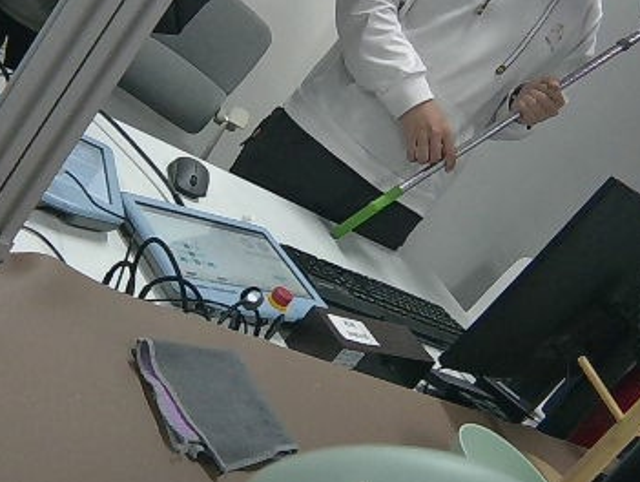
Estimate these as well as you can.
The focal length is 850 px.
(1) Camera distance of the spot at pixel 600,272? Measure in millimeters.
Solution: 1155 mm
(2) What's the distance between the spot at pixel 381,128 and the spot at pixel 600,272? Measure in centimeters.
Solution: 67.8 cm
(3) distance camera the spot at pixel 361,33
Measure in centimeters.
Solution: 166.7 cm
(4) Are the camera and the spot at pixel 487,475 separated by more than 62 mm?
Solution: yes
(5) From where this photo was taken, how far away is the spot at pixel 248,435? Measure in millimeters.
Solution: 718 mm
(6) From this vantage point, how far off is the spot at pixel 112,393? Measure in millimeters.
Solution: 658 mm
